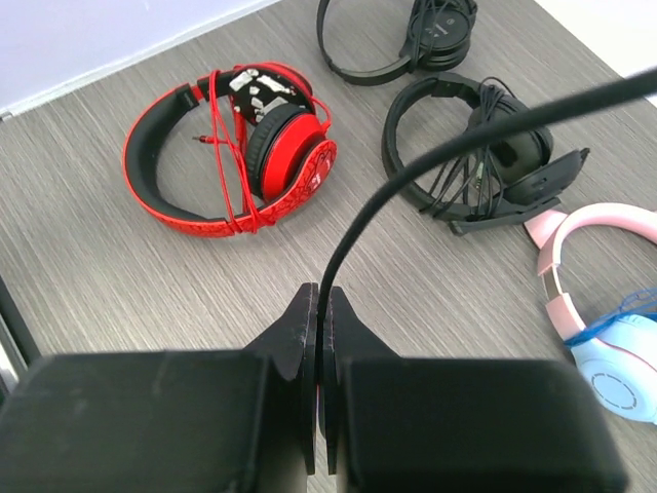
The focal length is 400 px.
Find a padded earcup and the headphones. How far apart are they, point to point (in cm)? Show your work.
Padded earcup: pixel (274, 122), depth ≈ 32.8 cm
Headphones: pixel (285, 159), depth ≈ 32.9 cm
Offset in the image plane ≈ 3.1 cm
Depth offset = 32.9 − 32.8 = 0.1 cm
Total distance = √(offset in the image plane² + depth offset²) = √(3.1² + 0.1²) = 3.1 cm
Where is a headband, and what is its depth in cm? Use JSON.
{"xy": [548, 228], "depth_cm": 39.2}
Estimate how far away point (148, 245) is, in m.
0.371
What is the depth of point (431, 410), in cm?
3.2
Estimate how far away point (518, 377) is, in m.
0.034
